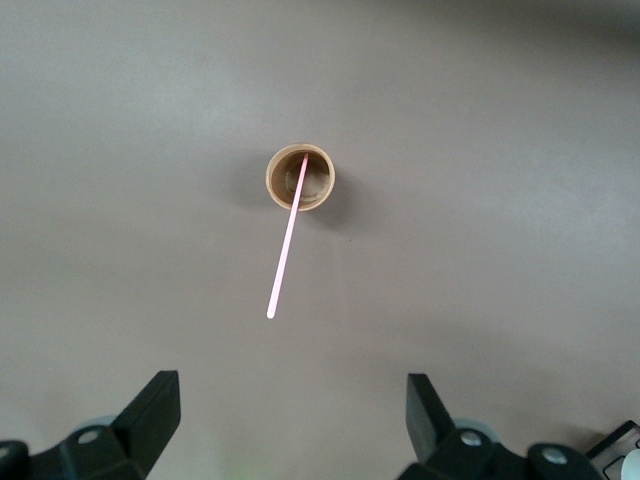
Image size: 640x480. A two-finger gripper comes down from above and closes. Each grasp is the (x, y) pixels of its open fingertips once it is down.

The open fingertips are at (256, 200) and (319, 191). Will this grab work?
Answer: Yes

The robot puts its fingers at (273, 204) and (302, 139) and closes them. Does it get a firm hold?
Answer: Yes

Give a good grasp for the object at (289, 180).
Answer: [[258, 190], [310, 213]]

